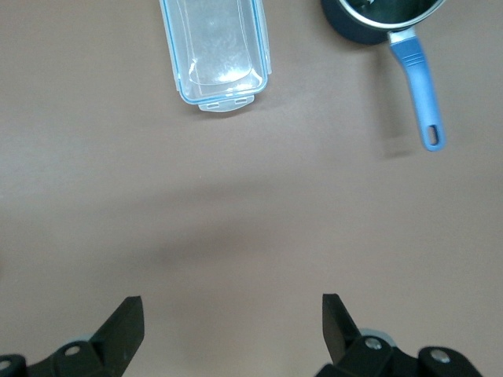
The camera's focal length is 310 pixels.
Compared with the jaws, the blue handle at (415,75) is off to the right.
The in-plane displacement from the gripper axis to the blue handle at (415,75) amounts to 23.2 cm to the right and 18.6 cm up.
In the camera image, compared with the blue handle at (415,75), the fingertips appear lower.
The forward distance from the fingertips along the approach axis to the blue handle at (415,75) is 26.5 cm.
